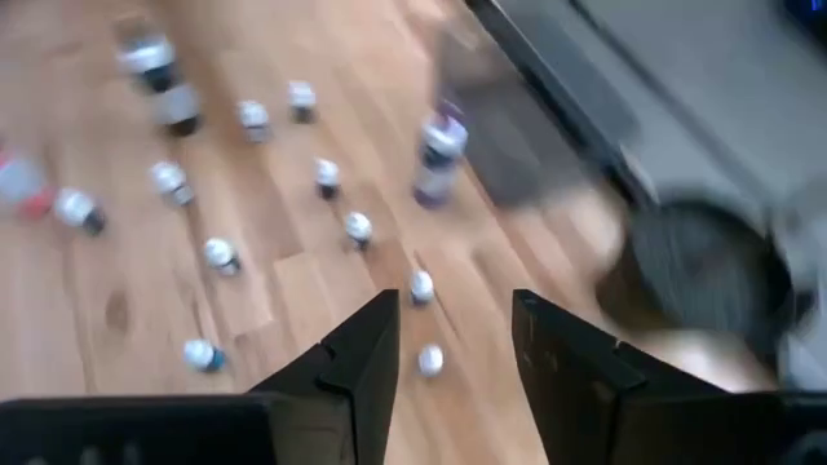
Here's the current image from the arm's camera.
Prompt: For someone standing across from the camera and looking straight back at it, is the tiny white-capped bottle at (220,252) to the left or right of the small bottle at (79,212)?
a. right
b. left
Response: b

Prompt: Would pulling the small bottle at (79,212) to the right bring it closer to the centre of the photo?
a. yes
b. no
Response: a

